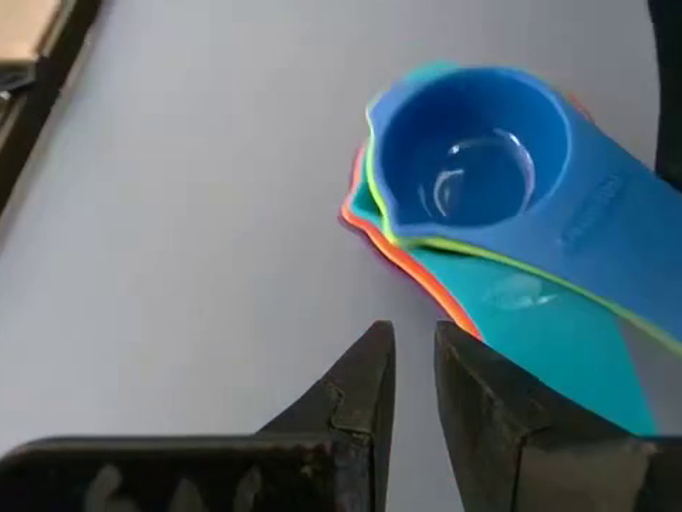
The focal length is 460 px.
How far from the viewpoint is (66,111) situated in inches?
13.10

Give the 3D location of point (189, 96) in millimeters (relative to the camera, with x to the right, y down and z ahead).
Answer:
(-94, -100, 296)

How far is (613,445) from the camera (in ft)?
0.125

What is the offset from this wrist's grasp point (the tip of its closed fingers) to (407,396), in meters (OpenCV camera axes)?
(0.009, 0.037, 0.077)

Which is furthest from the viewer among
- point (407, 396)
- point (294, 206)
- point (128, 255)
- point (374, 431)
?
point (128, 255)

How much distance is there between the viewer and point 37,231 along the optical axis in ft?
0.974

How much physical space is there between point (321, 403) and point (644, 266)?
9.5cm

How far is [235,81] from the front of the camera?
286 millimetres

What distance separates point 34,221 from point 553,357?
0.314m

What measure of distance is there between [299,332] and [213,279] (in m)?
0.057

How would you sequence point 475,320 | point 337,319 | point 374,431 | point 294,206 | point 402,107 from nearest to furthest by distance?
point 374,431 → point 475,320 → point 402,107 → point 337,319 → point 294,206

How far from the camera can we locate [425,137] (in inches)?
6.30

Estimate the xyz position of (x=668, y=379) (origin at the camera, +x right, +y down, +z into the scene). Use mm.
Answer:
(118, 44, 156)

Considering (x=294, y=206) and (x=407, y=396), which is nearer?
(x=407, y=396)

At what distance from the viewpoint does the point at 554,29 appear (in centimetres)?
22.4

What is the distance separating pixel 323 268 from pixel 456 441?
0.466 feet

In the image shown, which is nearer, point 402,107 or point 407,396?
point 402,107

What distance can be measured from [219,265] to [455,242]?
0.482 ft

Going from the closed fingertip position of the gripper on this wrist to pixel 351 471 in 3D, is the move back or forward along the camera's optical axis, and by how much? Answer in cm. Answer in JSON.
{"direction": "back", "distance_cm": 6.6}

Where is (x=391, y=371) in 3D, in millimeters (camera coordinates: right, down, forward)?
(9, 21, 84)

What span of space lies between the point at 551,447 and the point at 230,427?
18.1cm

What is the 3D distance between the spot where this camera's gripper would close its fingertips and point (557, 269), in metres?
0.044

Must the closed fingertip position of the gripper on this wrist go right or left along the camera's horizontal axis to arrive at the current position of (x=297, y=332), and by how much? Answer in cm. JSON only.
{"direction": "left", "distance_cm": 3.7}

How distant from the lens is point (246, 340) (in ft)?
0.722

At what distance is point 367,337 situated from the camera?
3.73 inches

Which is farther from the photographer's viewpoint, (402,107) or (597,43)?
(597,43)

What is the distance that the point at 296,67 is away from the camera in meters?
0.274
